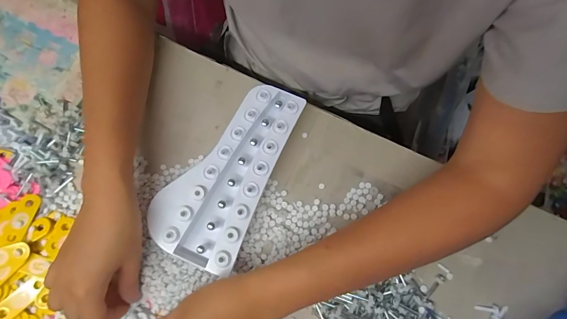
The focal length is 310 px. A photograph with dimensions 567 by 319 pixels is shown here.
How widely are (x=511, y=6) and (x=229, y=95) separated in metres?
0.303

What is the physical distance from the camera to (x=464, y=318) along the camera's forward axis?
1.160 feet

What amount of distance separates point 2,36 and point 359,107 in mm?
537

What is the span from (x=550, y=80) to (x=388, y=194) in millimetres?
204

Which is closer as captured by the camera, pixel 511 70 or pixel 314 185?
pixel 511 70

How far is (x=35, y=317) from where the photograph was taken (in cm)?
35.7

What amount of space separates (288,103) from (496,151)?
21.7 centimetres

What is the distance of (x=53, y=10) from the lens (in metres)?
0.454

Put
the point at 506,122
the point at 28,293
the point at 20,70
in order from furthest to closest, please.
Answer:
the point at 20,70
the point at 28,293
the point at 506,122

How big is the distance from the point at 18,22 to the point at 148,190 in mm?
331

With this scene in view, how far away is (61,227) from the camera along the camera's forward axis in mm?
378

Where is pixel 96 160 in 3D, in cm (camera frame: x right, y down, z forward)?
(-18.9, 0.1, 31.3)

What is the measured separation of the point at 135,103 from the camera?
361 mm

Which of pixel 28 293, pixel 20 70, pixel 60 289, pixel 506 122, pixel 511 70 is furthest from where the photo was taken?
pixel 20 70

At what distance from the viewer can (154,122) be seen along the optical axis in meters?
0.408

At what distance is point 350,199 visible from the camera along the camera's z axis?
0.383m

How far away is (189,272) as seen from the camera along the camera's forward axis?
1.190 ft

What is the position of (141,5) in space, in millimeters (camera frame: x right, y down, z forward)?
(-170, -186, 372)

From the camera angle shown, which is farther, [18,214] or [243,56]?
[243,56]

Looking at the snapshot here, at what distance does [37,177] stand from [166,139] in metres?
0.165

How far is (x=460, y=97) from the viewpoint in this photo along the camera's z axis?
0.724 metres

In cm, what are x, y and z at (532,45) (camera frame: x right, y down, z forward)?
(17.0, -7.8, 21.1)

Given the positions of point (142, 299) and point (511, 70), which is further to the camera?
point (142, 299)
